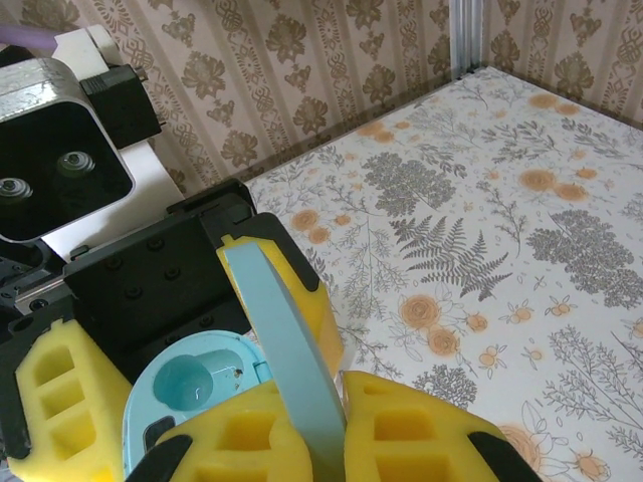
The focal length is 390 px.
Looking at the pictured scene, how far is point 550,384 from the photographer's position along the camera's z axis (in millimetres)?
334

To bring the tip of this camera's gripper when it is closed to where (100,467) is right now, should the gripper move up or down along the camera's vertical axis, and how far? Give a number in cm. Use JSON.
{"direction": "down", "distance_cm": 2.2}

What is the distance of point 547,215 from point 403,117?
301mm

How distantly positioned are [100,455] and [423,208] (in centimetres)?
46.1

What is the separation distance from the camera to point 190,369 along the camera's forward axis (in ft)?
0.363

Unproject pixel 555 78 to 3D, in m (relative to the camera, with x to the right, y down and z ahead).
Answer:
(0.363, -0.255, 0.610)

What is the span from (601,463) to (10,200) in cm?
38.8

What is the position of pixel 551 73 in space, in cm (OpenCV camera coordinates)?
(35.8, -26.4, 61.3)

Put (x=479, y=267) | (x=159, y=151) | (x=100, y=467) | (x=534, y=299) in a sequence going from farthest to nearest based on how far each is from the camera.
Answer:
(x=159, y=151) → (x=479, y=267) → (x=534, y=299) → (x=100, y=467)

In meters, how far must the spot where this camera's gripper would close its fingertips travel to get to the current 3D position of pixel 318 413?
0.030

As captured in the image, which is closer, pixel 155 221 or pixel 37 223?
pixel 37 223

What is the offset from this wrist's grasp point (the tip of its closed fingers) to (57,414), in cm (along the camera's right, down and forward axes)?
(-7.6, 1.3, 1.6)

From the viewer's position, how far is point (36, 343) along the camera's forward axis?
118 millimetres

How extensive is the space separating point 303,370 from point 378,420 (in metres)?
0.017

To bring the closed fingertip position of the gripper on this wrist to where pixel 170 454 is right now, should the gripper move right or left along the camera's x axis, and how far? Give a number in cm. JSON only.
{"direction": "left", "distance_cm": 2.4}

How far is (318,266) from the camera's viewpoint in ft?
1.606

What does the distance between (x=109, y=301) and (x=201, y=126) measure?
21.93 inches

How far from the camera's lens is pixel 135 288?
14.8cm

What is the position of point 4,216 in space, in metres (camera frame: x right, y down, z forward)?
(-0.086, -0.007, 0.105)

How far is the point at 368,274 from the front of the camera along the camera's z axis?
463 mm

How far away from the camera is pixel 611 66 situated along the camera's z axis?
0.521m

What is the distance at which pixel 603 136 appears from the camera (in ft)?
1.684

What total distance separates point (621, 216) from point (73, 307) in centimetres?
50.7

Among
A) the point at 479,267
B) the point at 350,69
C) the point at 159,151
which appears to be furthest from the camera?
the point at 350,69

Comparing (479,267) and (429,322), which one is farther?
(479,267)

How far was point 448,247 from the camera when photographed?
0.458 meters

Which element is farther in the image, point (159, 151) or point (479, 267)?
point (159, 151)
